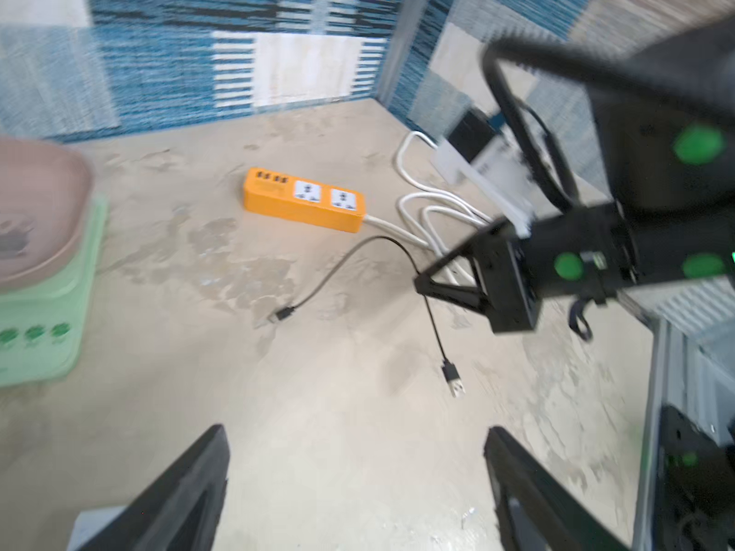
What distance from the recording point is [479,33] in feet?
1.949

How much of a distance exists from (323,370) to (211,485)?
9.20 inches

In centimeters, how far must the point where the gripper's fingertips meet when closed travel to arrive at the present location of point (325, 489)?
19.0

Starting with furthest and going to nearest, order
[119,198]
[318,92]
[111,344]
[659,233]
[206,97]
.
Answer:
[318,92] > [206,97] > [119,198] > [111,344] > [659,233]

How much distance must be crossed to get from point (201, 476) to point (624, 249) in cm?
23.5

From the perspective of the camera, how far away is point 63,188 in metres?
0.272

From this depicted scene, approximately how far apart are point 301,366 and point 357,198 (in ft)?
0.751

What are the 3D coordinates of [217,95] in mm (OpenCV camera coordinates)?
(-238, -268, 477)

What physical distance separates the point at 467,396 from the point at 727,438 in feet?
1.351

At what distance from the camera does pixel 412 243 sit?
452mm

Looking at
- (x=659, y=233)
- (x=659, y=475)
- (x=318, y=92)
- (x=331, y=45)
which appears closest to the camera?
(x=659, y=233)

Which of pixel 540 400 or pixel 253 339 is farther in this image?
pixel 540 400

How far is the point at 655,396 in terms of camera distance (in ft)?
1.468

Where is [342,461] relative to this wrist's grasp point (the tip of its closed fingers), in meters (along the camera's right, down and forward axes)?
(-0.019, 0.098, 0.167)

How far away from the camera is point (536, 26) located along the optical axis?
1.742 feet

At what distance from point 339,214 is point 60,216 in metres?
0.271

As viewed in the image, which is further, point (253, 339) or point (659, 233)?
point (253, 339)

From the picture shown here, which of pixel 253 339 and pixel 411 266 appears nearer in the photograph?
pixel 253 339

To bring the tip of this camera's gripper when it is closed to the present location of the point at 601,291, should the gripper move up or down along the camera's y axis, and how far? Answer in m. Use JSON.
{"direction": "up", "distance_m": 0.039}

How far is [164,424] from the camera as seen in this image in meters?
0.236

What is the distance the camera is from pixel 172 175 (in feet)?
1.234

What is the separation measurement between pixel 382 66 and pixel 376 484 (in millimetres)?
758

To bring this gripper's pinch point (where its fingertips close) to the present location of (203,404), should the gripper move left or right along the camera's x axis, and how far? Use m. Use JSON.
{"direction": "left", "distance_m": 0.132}

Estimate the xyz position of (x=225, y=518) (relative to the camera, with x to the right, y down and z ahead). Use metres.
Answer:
(-0.037, 0.059, 0.081)

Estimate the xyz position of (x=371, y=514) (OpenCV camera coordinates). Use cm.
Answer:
(0.3, 17.8, 25.0)

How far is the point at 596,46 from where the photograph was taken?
49.3 cm

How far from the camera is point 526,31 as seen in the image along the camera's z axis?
21.39 inches
